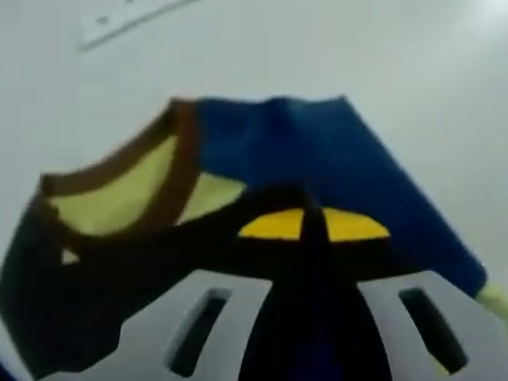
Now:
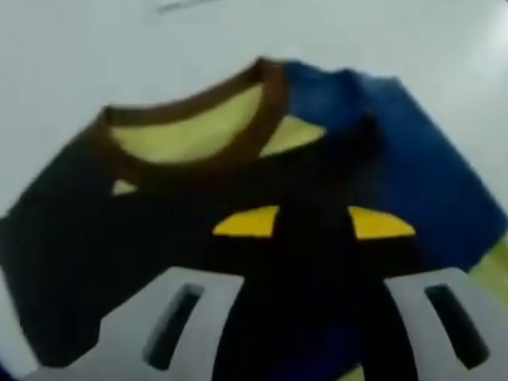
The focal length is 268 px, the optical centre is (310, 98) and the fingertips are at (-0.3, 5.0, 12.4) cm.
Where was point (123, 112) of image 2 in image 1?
[58, 179]
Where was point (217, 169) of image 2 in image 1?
[137, 239]
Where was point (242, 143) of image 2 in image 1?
[154, 211]
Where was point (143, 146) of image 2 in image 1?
[77, 215]
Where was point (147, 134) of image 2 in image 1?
[80, 202]
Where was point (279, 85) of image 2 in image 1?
[192, 135]
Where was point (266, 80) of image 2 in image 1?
[179, 130]
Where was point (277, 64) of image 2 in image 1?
[191, 106]
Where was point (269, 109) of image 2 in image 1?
[182, 167]
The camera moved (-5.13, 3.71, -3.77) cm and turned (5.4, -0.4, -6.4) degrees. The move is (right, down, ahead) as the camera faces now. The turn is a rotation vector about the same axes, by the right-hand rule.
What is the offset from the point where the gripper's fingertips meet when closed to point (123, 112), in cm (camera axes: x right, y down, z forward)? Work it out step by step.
Match in image 1: (58, 179)
Lens distortion: too large to triangulate
Depth by eye ≈ 14.7 cm
Right of the camera ≈ -12.6 cm
Down from the camera ≈ 0.9 cm
From the fingertips = (right, down, depth) − fingertips = (-12.6, 0.9, 14.7) − (-0.3, 5.0, 12.4) = (-12.3, -4.1, 2.3) cm
Between the fingers? no
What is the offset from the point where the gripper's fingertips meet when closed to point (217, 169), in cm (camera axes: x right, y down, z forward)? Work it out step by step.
Match in image 1: (137, 239)
Lens distortion: too large to triangulate
Depth by eye ≈ 14.1 cm
Right of the camera ≈ -5.3 cm
Down from the camera ≈ 4.0 cm
From the fingertips = (right, down, depth) − fingertips = (-5.3, 4.0, 14.1) − (-0.3, 5.0, 12.4) = (-5.0, -1.0, 1.7) cm
Between the fingers? no
